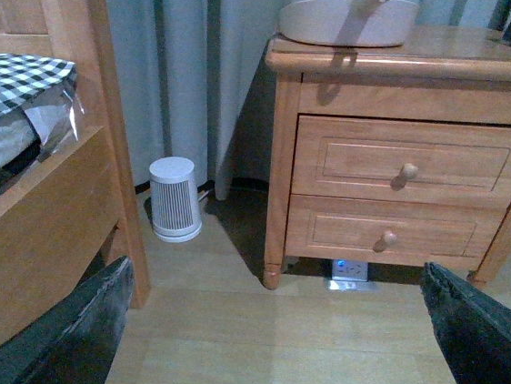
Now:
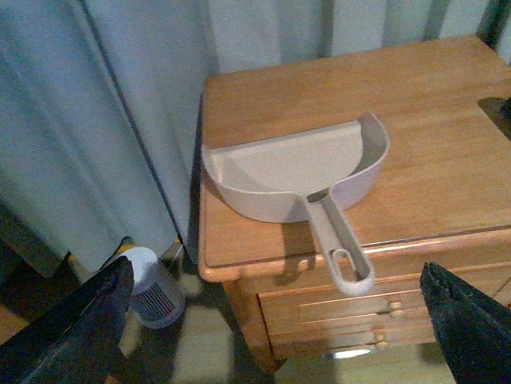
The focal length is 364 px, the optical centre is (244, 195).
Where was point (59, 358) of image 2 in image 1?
on the gripper
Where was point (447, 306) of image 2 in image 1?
on the gripper
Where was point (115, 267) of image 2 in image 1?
on the gripper
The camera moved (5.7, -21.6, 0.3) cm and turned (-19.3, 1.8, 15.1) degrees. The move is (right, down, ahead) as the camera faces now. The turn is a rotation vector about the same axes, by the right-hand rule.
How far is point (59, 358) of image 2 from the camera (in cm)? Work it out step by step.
Same point in image 1: it moves with the camera, so can't triangulate
Depth by eye ~ 6.8 cm
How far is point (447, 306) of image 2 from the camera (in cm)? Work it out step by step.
Same point in image 1: it moves with the camera, so can't triangulate
Depth by eye ~ 8.9 cm
